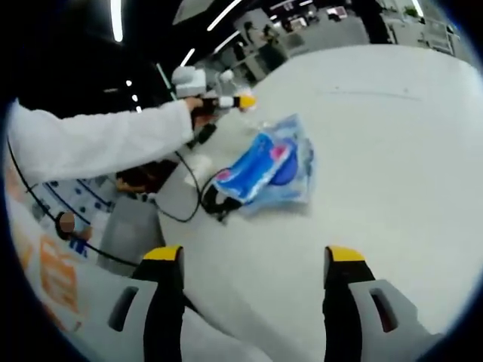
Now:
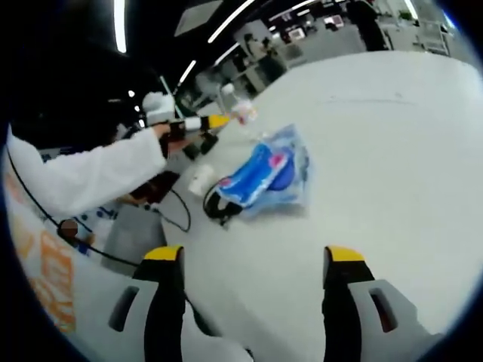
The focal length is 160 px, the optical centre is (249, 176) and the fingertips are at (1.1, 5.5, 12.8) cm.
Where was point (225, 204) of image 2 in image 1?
[223, 199]
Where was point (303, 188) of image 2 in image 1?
[307, 183]
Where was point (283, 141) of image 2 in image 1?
[285, 131]
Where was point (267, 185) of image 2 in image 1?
[268, 180]
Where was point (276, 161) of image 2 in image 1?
[278, 153]
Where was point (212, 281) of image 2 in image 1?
[212, 280]
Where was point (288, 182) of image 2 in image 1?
[291, 176]
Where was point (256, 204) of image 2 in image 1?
[257, 200]
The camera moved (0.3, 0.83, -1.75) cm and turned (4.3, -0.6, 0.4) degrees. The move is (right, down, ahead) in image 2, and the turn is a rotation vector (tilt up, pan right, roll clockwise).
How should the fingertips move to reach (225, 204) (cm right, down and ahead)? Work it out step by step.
Same point in image 1: (223, 199)
Lens distortion: small
With the camera's turn undone = (223, 199) rotated by (-4.3, 0.6, -0.4) degrees = (225, 212)
Parallax in y = 212 − 204 = 8 px, too small to triangulate
Depth by eye ≈ 33.6 cm
Right of the camera ≈ -5.2 cm
Down from the camera ≈ 5.9 cm
Offset = (right, down, depth) − fingertips = (-5.2, 5.9, 33.6) − (1.1, 5.5, 12.8) = (-6.3, 0.4, 20.8) cm
Between the fingers? no
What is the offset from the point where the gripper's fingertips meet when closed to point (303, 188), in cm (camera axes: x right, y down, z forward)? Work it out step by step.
Same point in image 1: (307, 183)
Lens distortion: small
With the camera's turn undone = (307, 183) rotated by (-4.3, 0.6, -0.4) degrees = (309, 195)
Parallax in y = 195 − 188 = 7 px, too small to triangulate
Depth by eye ≈ 22.8 cm
Right of the camera ≈ 8.0 cm
Down from the camera ≈ 1.7 cm
Offset = (right, down, depth) − fingertips = (8.0, 1.7, 22.8) − (1.1, 5.5, 12.8) = (6.9, -3.8, 10.0) cm
Between the fingers? no
